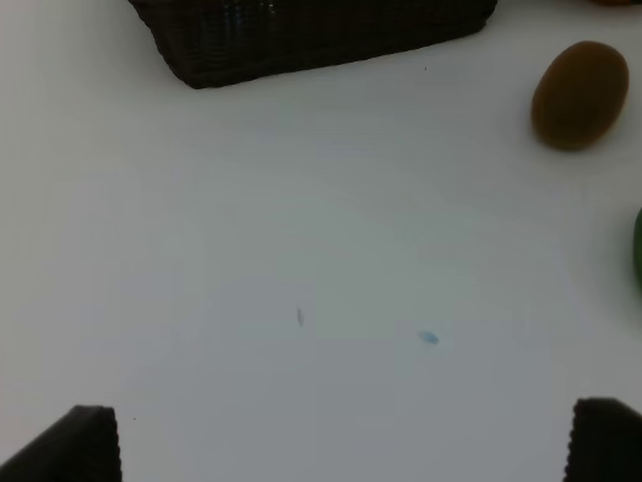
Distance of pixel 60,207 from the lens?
45.7 centimeters.
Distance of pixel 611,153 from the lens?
49.6 centimeters.
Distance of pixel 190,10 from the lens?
45.1 centimeters.
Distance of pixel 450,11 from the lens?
52.3 centimeters.
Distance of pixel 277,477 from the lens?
35.8 centimeters.
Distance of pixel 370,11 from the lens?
49.9 centimeters.
